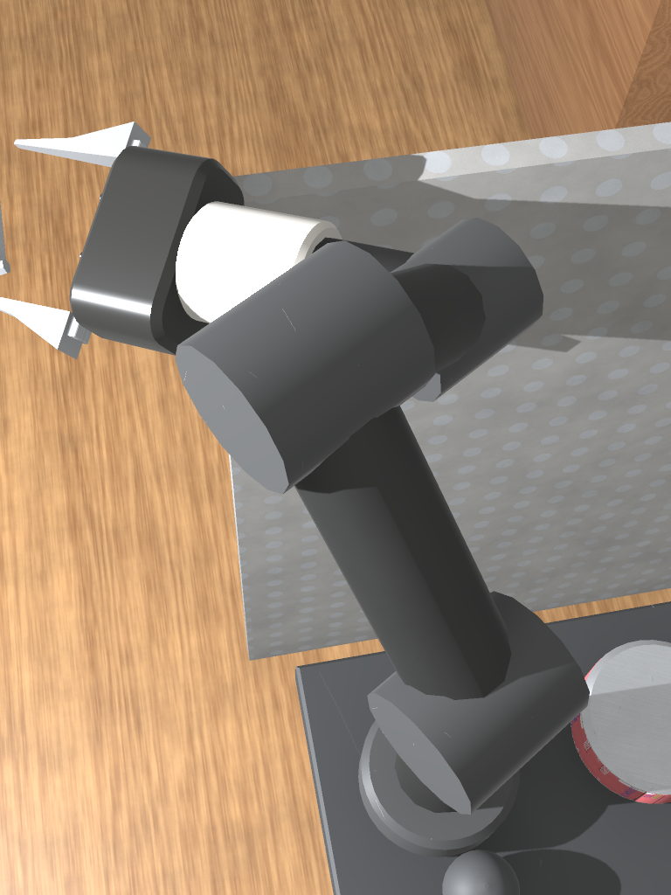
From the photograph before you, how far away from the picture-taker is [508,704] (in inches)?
19.01

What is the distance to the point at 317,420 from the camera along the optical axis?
1.332 feet

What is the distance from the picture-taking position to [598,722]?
2.113 ft

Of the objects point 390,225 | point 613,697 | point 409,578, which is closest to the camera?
point 409,578

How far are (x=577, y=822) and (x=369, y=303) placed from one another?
1.222 ft

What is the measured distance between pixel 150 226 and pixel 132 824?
0.986m

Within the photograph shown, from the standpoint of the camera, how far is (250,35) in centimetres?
199.7

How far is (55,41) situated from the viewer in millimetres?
1974

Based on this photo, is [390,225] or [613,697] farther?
[390,225]

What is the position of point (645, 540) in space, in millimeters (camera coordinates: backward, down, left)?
(-1387, 108, -360)

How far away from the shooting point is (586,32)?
5.296ft

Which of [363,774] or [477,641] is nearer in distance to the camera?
[477,641]

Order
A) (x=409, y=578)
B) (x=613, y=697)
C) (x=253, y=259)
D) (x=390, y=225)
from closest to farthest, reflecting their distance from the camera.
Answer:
(x=409, y=578) → (x=253, y=259) → (x=613, y=697) → (x=390, y=225)

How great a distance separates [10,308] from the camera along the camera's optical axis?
2.216ft

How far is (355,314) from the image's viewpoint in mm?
410

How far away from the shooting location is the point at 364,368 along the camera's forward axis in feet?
1.348

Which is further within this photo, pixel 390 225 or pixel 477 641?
pixel 390 225

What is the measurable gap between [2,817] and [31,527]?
1.226 ft

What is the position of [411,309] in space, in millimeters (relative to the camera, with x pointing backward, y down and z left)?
(-417, -48, -27)

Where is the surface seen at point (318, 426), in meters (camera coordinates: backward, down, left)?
(-0.407, -0.007, 0.006)

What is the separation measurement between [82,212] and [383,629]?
1473 mm

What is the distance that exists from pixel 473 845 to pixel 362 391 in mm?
318

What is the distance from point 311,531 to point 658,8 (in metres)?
0.746
